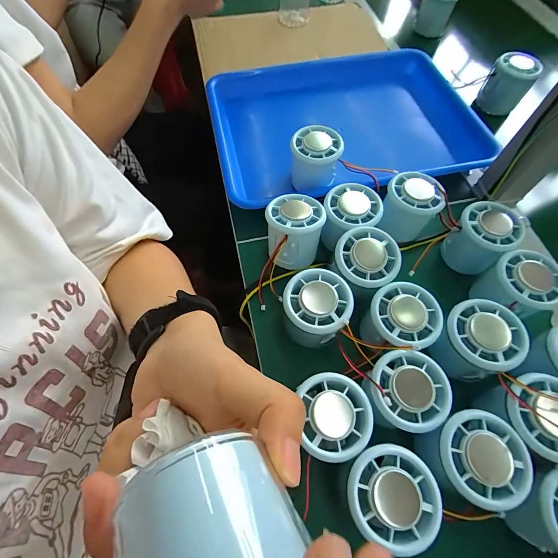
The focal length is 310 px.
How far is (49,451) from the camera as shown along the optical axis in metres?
0.218

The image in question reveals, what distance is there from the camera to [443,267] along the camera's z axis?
1.148 ft

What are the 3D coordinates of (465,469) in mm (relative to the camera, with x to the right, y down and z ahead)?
(122, 124, 203)

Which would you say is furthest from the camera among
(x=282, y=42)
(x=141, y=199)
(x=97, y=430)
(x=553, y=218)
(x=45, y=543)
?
(x=553, y=218)

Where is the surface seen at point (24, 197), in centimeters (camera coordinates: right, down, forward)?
(-16.3, -5.3, 20.0)

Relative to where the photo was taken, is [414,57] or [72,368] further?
[414,57]

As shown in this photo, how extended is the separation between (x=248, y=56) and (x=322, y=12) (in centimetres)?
14.8

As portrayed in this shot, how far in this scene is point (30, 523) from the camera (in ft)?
0.643

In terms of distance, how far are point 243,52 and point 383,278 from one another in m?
0.556

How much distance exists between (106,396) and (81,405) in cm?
2.9

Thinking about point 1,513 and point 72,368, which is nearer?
point 1,513

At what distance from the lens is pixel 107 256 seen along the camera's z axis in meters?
0.285

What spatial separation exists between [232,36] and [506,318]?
635mm

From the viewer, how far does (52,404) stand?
8.40 inches

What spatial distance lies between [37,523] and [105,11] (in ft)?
4.363

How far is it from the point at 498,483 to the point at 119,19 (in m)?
1.430

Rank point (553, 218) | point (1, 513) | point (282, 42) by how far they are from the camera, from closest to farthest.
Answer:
point (1, 513) → point (282, 42) → point (553, 218)

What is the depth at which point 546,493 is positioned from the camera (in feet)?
0.659

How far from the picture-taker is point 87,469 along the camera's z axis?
25.6 centimetres

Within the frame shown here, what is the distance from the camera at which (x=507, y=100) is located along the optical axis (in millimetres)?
439

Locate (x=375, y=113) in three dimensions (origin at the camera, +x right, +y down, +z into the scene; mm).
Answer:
(150, -257, 482)

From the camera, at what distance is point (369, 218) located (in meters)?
0.299

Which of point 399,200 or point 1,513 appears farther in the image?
point 399,200
